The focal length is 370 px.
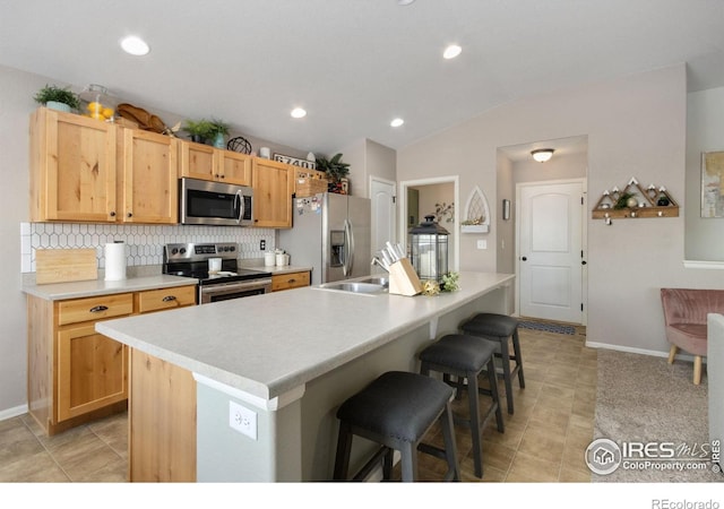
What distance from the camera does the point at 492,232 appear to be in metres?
4.81

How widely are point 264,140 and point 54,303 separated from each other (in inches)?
105

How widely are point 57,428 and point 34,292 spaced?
88cm

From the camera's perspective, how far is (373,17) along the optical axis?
2688mm

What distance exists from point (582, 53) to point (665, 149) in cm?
130

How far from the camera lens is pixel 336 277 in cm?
417

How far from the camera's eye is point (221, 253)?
12.6 ft

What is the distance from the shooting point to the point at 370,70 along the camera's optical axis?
338 cm

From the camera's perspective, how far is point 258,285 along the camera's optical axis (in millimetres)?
3459

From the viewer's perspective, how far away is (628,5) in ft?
9.30

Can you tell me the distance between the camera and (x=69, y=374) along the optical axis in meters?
2.34

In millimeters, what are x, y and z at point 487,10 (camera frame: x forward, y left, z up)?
(2799, -950, 1853)

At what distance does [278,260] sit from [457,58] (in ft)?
9.12

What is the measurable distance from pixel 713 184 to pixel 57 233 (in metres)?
6.27

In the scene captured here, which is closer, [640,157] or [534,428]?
[534,428]

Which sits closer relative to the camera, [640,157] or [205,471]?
[205,471]

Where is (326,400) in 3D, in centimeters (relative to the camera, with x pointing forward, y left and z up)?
(154, 15, -61)

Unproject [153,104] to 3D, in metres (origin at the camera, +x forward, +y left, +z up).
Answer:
(3.20, 1.81, 1.30)

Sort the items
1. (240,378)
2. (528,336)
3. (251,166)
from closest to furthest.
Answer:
(240,378)
(251,166)
(528,336)

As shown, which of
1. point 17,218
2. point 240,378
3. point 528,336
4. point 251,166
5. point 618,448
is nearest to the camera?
point 240,378

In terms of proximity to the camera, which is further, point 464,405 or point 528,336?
point 528,336

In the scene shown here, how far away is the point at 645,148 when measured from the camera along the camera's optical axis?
381cm

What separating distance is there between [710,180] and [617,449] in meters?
3.55
